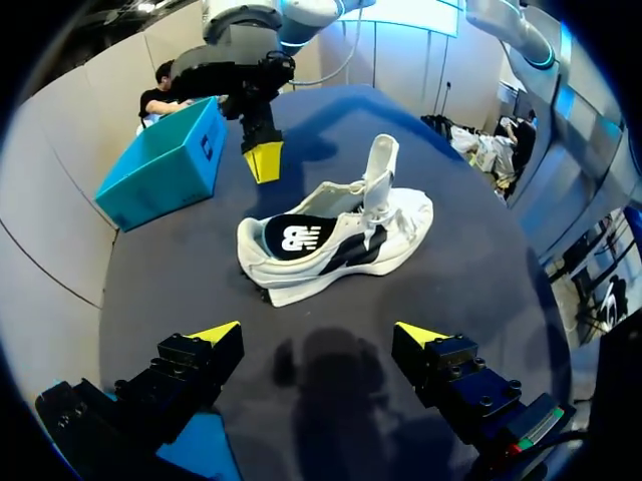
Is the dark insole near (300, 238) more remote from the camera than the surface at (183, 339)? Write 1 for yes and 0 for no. 1
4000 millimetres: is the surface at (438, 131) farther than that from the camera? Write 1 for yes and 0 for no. 0
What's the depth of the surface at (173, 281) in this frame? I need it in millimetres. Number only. 306
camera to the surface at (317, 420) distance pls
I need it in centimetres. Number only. 19.3
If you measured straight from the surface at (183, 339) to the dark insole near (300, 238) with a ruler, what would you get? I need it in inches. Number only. 7.2
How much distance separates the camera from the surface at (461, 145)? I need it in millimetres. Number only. 1711
